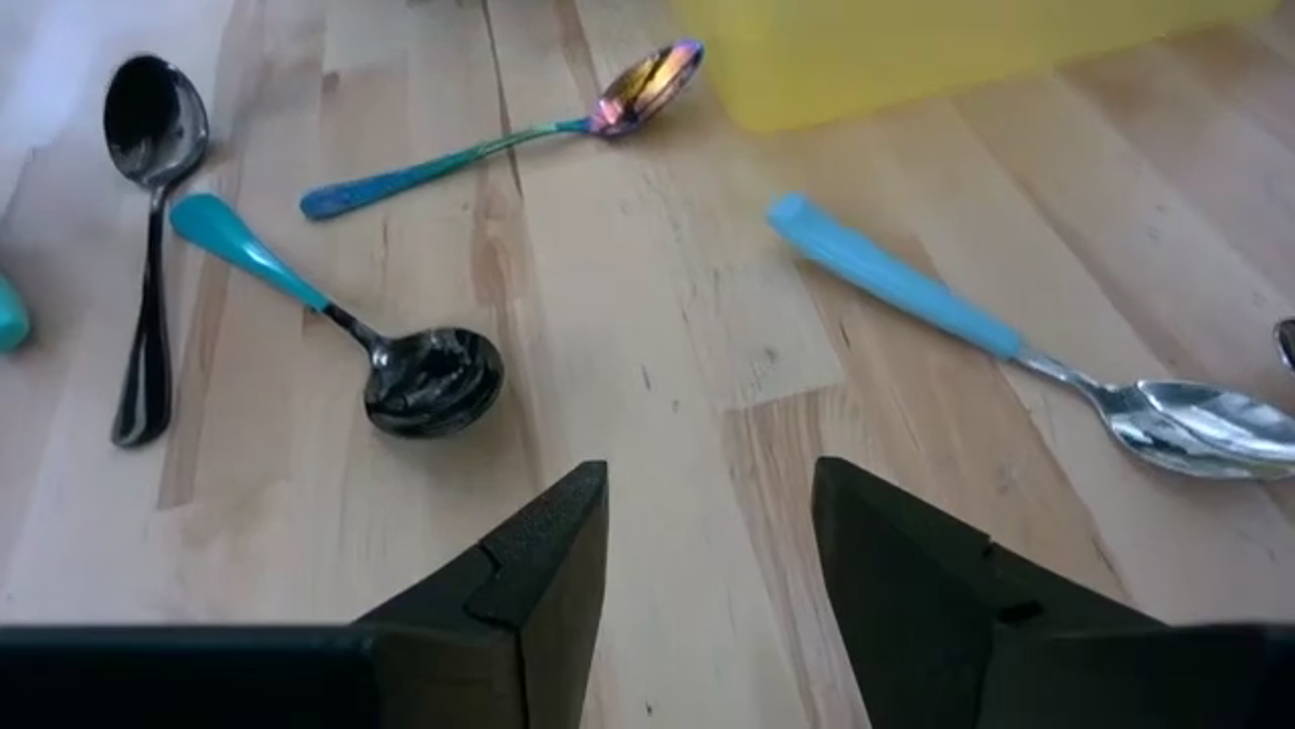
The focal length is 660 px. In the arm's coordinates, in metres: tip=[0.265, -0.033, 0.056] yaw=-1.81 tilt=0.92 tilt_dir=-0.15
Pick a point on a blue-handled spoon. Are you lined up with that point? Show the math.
Blue-handled spoon: pixel (434, 385)
Going straight down, the gripper lands at: (726, 594)
Offset right in the picture ≈ -0.083 m
Offset up in the picture ≈ 0.058 m
Picture right, in the arm's axes = (cos(yaw), sin(yaw)) = (cos(-1.81), sin(-1.81)) = (-0.237, -0.972)
Picture up, in the arm's axes = (-sin(yaw), cos(yaw)) = (0.972, -0.237)
Move = offset right × picture right + offset up × picture up = -0.083 × (-0.237, -0.972) + 0.058 × (0.972, -0.237) = (0.076, 0.067) m
Target = tip + move = (0.265, -0.033) + (0.076, 0.067) = (0.341, 0.034) m
Distance to move = √(0.076² + 0.067²) = 0.101 m
Lined up (within 0.02 m)? 0.101 ≥ 0.02, so no
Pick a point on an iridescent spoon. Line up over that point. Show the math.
Iridescent spoon: pixel (650, 84)
Going straight down, the gripper lands at: (726, 594)
Offset right in the picture ≈ -0.019 m
Offset up in the picture ≈ 0.195 m
Picture right, in the arm's axes = (cos(yaw), sin(yaw)) = (cos(-1.81), sin(-1.81)) = (-0.237, -0.972)
Picture up, in the arm's axes = (-sin(yaw), cos(yaw)) = (0.972, -0.237)
Move = offset right × picture right + offset up × picture up = -0.019 × (-0.237, -0.972) + 0.195 × (0.972, -0.237) = (0.194, -0.028) m
Target = tip + move = (0.265, -0.033) + (0.194, -0.028) = (0.459, -0.061) m
Distance to move = √(0.194² + (-0.028)²) = 0.196 m
Already lined up (within 0.02 m)? 0.196 ≥ 0.02, so no
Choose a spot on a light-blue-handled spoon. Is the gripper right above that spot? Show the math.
Light-blue-handled spoon: pixel (1202, 432)
Going straight down, the gripper lands at: (726, 594)
Offset right in the picture ≈ 0.122 m
Offset up in the picture ≈ 0.032 m
Picture right, in the arm's axes = (cos(yaw), sin(yaw)) = (cos(-1.81), sin(-1.81)) = (-0.237, -0.972)
Picture up, in the arm's axes = (-sin(yaw), cos(yaw)) = (0.972, -0.237)
Move = offset right × picture right + offset up × picture up = 0.122 × (-0.237, -0.972) + 0.032 × (0.972, -0.237) = (0.002, -0.126) m
Target = tip + move = (0.265, -0.033) + (0.002, -0.126) = (0.267, -0.159) m
Distance to move = √(0.002² + (-0.126)²) = 0.126 m
Lined up (within 0.02 m)? 0.126 ≥ 0.02, so no
